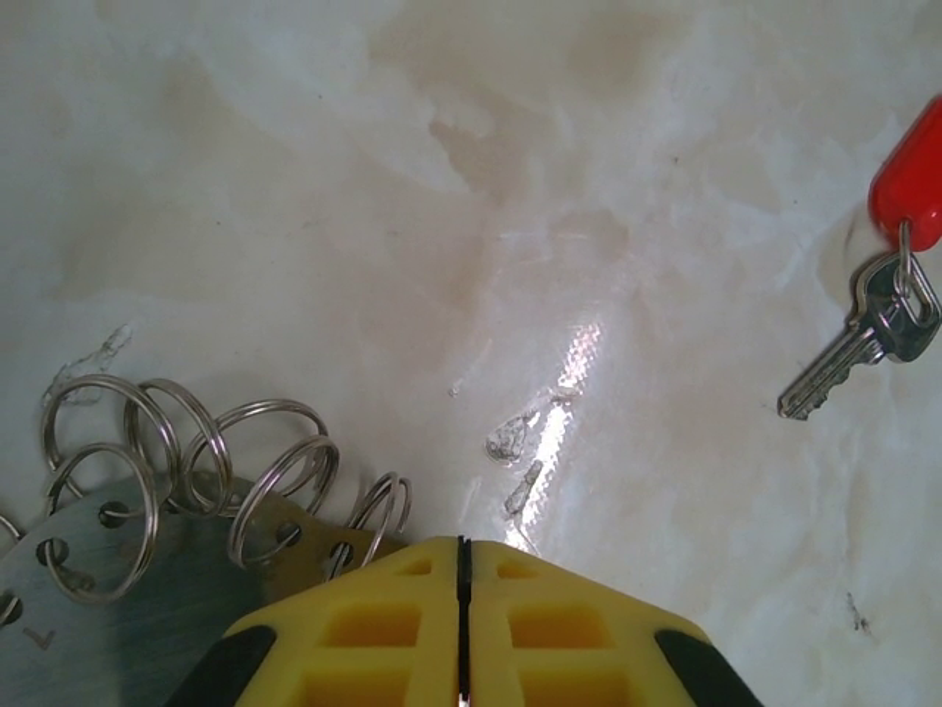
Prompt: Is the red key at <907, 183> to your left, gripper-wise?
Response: no

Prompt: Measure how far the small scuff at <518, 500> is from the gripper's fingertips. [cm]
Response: 2.0 centimeters

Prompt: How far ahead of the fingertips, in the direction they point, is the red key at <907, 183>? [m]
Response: 0.072 meters

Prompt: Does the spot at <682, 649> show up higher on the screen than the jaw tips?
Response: no

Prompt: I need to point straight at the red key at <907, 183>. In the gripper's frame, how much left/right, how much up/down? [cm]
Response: right by 10.5 centimeters / up by 5.0 centimeters

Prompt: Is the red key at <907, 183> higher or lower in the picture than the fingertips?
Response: higher

